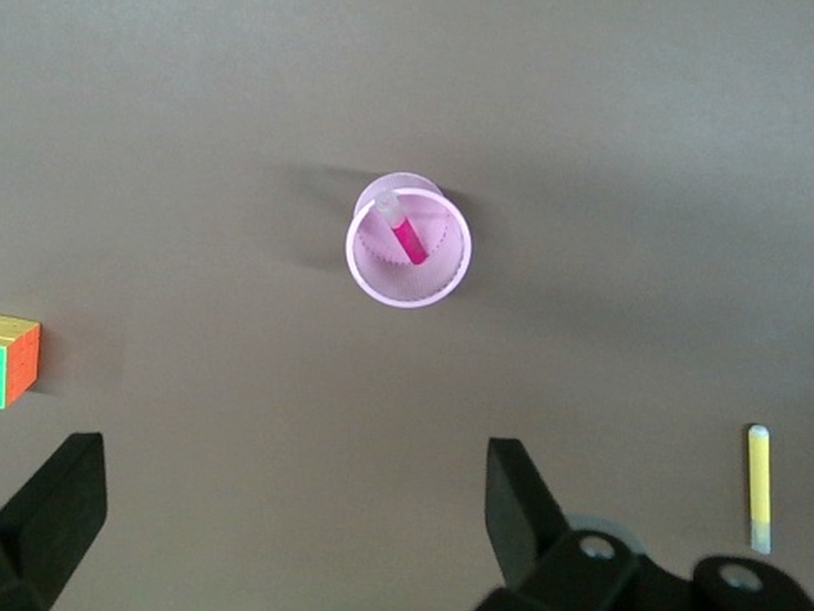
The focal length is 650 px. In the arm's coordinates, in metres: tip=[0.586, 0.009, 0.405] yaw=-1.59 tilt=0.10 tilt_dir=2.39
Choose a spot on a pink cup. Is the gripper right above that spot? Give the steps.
Pink cup: at (404, 282)
Where the gripper would land: (349, 248)
Offset right in the image ≈ 0.042 m
Offset up in the image ≈ -0.037 m
Image right, in the arm's axes = (cos(yaw), sin(yaw)) = (cos(-1.59), sin(-1.59)) = (-0.019, -1.000)
Image up, in the arm's axes = (-sin(yaw), cos(yaw)) = (1.000, -0.019)
Move = offset right × image right + offset up × image up = 0.042 × (-0.019, -1.000) + (-0.037) × (1.000, -0.019) = (-0.038, -0.041) m
Goal = tip + move = (0.586, 0.009) + (-0.038, -0.041) = (0.548, -0.032) m
Distance to move = √((-0.038)² + (-0.041)²) = 0.056 m
Lined up (within 0.02 m)? 0.056 ≥ 0.02, so no
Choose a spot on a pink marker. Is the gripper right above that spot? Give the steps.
Pink marker: at (389, 206)
Where the gripper would land: (349, 248)
Offset right in the image ≈ 0.028 m
Offset up in the image ≈ 0.032 m
Image right, in the arm's axes = (cos(yaw), sin(yaw)) = (cos(-1.59), sin(-1.59)) = (-0.019, -1.000)
Image up, in the arm's axes = (-sin(yaw), cos(yaw)) = (1.000, -0.019)
Move = offset right × image right + offset up × image up = 0.028 × (-0.019, -1.000) + 0.032 × (1.000, -0.019) = (0.031, -0.029) m
Goal = tip + move = (0.586, 0.009) + (0.031, -0.029) = (0.617, -0.020) m
Distance to move = √(0.031² + (-0.029)²) = 0.042 m
Lined up (within 0.02 m)? 0.042 ≥ 0.02, so no
